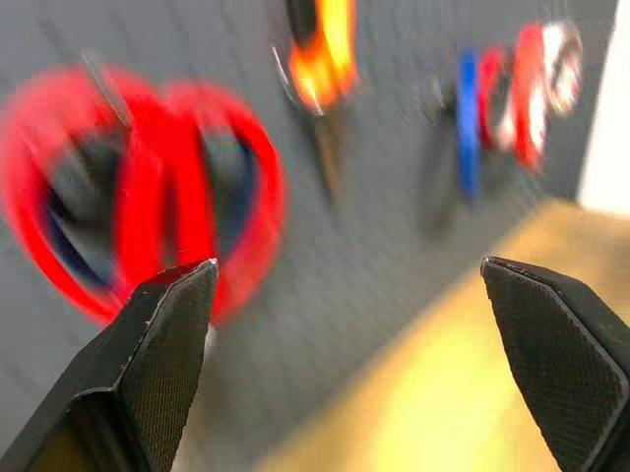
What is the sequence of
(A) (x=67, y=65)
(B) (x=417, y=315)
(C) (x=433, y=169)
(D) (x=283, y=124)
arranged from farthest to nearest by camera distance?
(B) (x=417, y=315), (C) (x=433, y=169), (D) (x=283, y=124), (A) (x=67, y=65)

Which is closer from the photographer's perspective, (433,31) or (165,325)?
(165,325)

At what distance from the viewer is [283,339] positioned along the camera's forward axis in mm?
274

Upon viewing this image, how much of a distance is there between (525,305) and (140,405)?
0.080 metres

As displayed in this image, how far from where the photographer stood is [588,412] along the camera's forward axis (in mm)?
64

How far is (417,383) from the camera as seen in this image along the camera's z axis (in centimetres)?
33.3

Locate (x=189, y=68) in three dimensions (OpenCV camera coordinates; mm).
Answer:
(-54, -79, 173)

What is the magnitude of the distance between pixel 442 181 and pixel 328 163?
0.146m

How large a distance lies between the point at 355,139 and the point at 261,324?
0.448 feet

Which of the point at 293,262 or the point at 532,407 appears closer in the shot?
the point at 532,407

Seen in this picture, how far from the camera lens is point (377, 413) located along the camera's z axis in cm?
31.6

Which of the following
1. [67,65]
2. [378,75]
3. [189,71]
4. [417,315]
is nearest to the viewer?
[67,65]

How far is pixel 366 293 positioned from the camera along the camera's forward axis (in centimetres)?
32.3

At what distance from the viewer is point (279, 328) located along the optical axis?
0.267 m

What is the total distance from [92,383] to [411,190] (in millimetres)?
287

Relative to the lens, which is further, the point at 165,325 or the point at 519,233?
the point at 519,233

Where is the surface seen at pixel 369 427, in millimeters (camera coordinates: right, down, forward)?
(47, 147, 307)

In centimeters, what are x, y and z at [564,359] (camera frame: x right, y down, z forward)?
(4.7, 2.1, 7.0)

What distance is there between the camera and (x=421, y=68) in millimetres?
270

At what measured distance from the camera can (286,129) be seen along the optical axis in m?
0.212

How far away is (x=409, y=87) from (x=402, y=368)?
0.778ft

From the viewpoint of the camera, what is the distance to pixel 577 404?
2.63 inches

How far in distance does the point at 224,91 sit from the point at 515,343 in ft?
0.532
